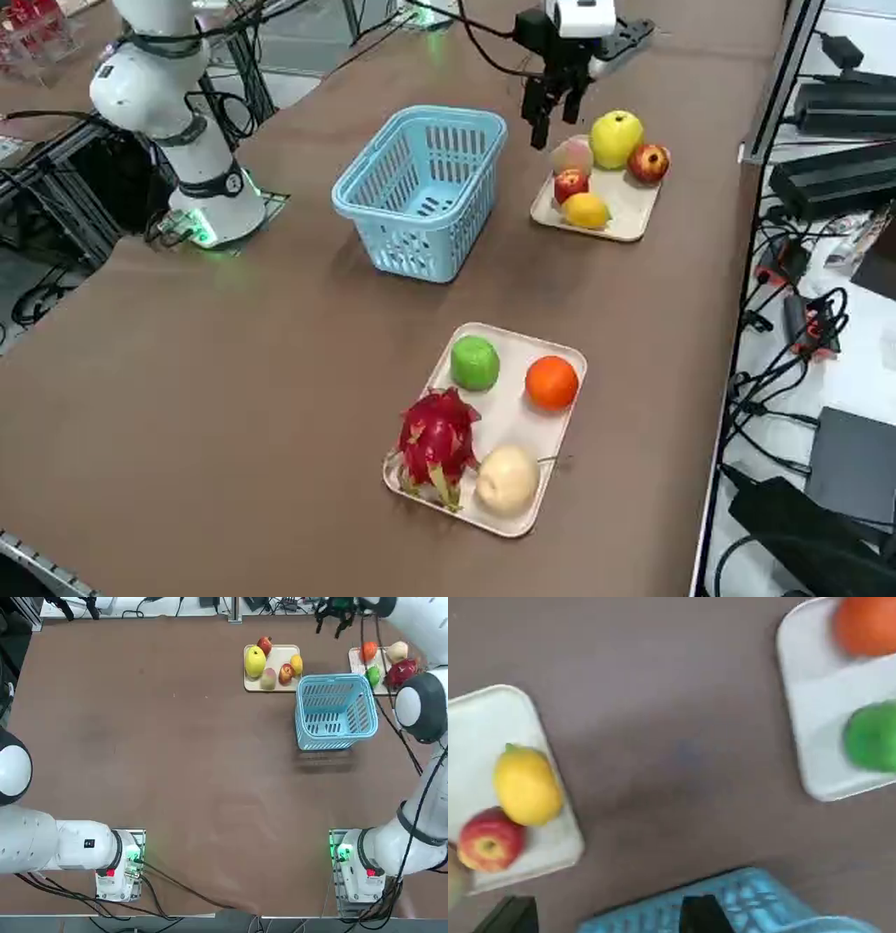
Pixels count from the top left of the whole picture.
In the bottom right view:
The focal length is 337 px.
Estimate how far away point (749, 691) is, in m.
0.369
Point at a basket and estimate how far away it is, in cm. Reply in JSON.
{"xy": [760, 914], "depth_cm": 31.5}
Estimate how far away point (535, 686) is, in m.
0.362
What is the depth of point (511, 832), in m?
0.353
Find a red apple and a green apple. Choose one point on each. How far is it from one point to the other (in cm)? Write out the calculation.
Red apple: at (489, 840), depth ≈ 34.7 cm
Green apple: at (879, 734), depth ≈ 33.4 cm
Gap in the image plane ≈ 41.0 cm
Depth gap = 34.7 − 33.4 = 1.3 cm
Distance = √(gap in the image plane² + depth gap²) = √(41.0² + 1.3²) = 41.0 cm
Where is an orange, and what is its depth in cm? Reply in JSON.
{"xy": [873, 616], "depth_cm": 29.6}
